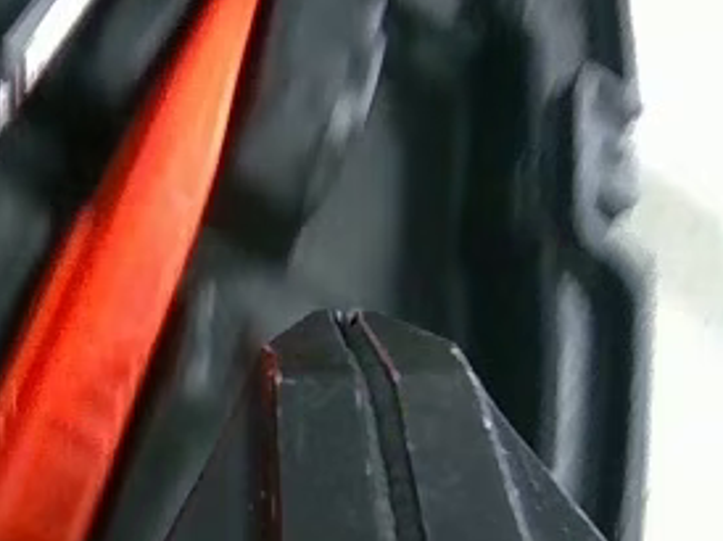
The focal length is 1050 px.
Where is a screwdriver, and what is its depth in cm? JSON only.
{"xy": [40, 449], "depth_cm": 10.2}
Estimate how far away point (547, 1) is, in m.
0.206
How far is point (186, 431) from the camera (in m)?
0.114
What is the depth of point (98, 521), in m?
0.104
